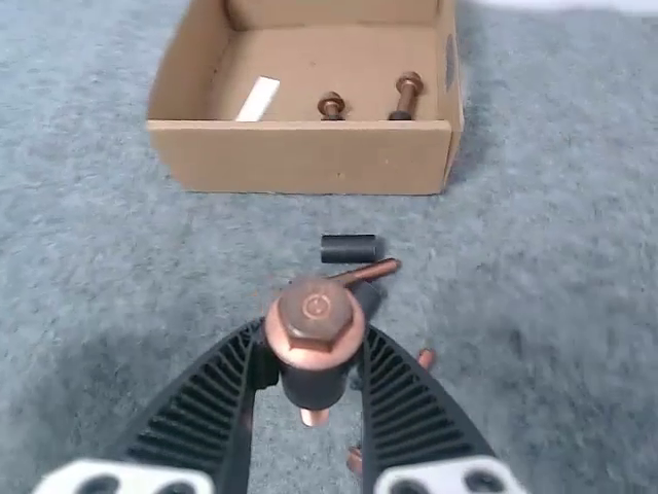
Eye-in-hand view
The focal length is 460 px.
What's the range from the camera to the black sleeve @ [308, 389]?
Maybe 0.115 metres.
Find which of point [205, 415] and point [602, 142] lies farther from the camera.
I'd go with point [602, 142].
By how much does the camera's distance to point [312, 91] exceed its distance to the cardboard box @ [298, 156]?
Around 0.084 metres, I think.
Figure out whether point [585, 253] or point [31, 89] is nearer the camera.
Point [585, 253] is nearer.
